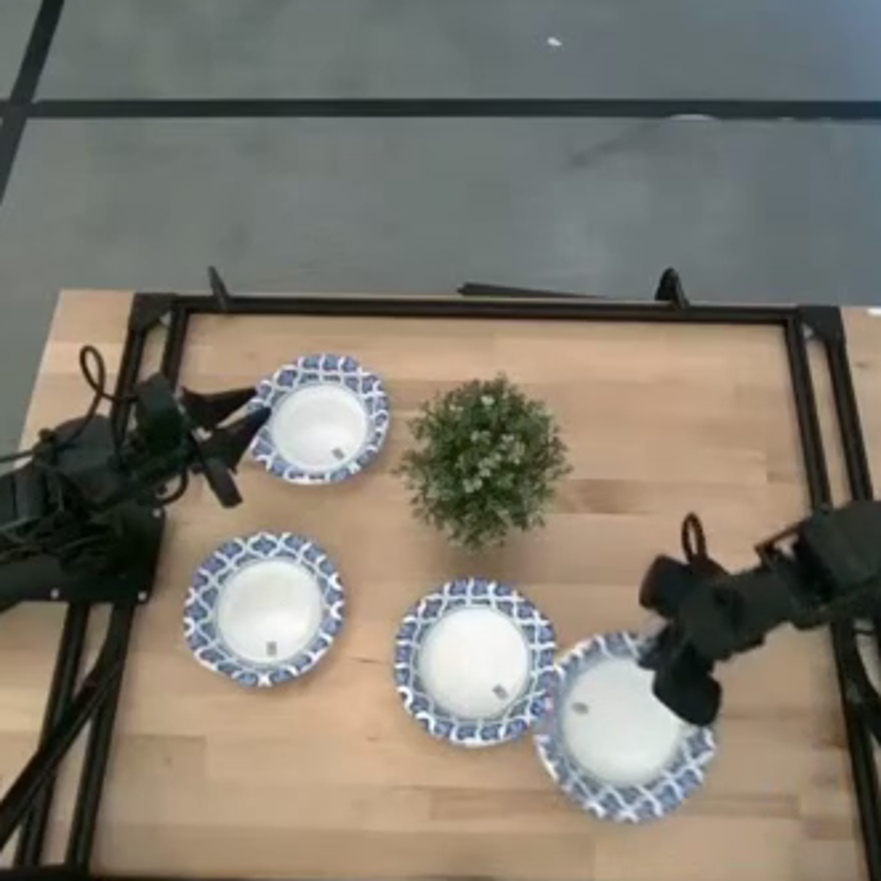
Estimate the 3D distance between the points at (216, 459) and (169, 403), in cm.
7.2
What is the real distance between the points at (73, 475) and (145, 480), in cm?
8.9
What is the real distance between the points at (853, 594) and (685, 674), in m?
0.164
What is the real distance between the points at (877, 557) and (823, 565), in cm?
4.1
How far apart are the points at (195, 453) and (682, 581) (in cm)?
51.3
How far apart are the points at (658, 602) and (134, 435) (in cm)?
55.6
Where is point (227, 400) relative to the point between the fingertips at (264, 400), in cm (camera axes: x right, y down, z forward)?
-3.9, 0.0, -0.7
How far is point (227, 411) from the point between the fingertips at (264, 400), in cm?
4.4
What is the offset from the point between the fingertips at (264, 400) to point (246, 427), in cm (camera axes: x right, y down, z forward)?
-1.2, 3.0, -3.4
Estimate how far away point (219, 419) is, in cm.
95.2
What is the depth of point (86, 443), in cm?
79.6
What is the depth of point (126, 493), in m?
0.872
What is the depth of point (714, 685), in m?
0.782
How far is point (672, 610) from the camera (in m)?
0.769
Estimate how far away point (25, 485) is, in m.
0.849
